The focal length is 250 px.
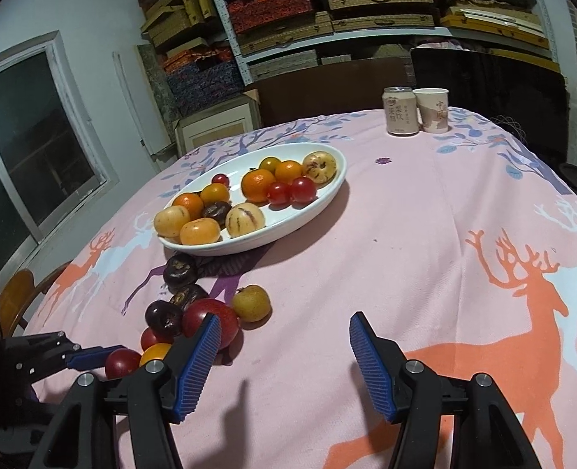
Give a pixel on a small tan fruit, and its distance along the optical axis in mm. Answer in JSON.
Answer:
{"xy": [251, 302], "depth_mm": 178}

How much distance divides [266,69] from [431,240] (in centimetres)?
144.5

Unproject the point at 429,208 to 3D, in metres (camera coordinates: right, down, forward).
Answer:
(0.145, -0.028, 0.231)

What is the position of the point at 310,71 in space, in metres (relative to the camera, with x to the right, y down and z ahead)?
(0.117, -0.878, 1.153)

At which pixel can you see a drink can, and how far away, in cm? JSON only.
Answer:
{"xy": [399, 110], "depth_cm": 39.0}

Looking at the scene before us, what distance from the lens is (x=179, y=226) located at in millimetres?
259

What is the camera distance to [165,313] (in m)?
0.169

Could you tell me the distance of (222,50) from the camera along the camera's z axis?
1.499 meters

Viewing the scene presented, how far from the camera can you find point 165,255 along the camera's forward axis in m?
0.299

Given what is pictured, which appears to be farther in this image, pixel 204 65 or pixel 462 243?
pixel 204 65

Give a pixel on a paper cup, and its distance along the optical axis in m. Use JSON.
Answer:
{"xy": [432, 109], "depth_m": 0.373}

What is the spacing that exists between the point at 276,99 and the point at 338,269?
134.2 cm

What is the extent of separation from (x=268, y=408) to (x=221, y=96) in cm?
171.5

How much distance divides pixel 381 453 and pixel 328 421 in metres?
0.035

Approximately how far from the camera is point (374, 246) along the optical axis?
0.701 ft

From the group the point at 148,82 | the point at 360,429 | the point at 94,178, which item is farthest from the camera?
the point at 148,82

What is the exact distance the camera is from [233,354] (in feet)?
0.546

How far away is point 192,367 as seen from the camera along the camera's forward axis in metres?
0.077

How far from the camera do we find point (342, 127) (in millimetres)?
510

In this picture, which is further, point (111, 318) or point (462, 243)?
point (111, 318)
